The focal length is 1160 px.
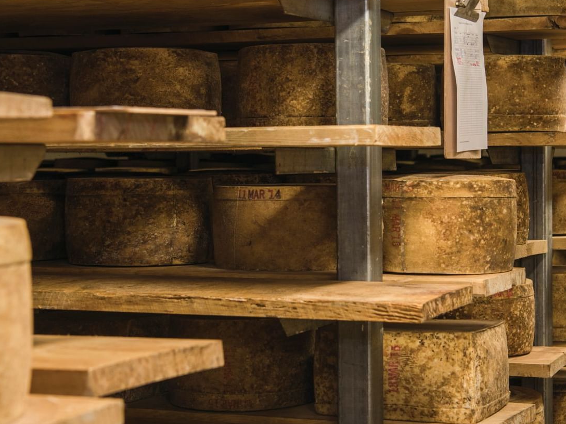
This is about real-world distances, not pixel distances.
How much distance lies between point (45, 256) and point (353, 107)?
1.10m

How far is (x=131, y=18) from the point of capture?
3.16 meters

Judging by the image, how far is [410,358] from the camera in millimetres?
2911

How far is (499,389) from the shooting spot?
302 centimetres

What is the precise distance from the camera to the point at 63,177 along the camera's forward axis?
138 inches

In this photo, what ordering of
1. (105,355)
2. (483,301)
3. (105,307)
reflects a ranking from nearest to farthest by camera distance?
(105,355), (105,307), (483,301)

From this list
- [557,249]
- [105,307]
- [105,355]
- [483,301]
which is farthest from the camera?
[557,249]

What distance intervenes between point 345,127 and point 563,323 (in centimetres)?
221

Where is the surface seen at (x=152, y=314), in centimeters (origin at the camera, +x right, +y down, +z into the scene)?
(-36, 28, 320)

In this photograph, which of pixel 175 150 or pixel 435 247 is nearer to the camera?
pixel 435 247

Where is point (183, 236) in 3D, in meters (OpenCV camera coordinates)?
(-0.26, 0.07, 3.09)

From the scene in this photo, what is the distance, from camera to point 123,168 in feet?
12.1

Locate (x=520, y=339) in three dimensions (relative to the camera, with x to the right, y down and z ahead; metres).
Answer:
(0.74, 0.40, 3.62)

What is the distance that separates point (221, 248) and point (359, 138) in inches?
28.0

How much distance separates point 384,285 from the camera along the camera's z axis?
8.55 feet

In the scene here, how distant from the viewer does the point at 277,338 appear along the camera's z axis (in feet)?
9.79

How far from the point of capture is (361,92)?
262cm

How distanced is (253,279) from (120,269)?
0.44 metres

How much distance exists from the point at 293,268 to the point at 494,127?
1.06m

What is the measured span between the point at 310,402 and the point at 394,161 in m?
0.77

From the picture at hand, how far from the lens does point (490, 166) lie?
433 cm
